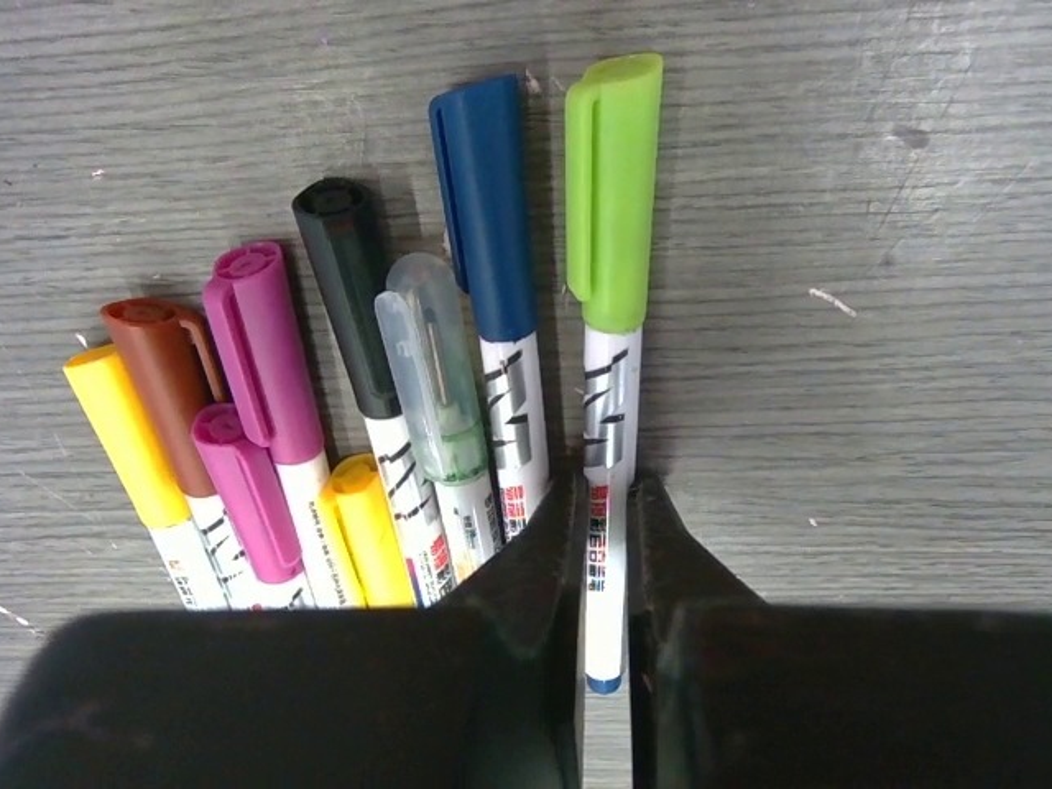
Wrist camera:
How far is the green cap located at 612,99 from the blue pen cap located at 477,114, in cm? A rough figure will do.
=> around 2 cm
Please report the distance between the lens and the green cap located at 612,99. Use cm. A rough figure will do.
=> around 10 cm
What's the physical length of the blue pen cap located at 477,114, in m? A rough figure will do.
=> around 0.04 m
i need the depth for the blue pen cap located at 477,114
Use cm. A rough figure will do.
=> around 10 cm
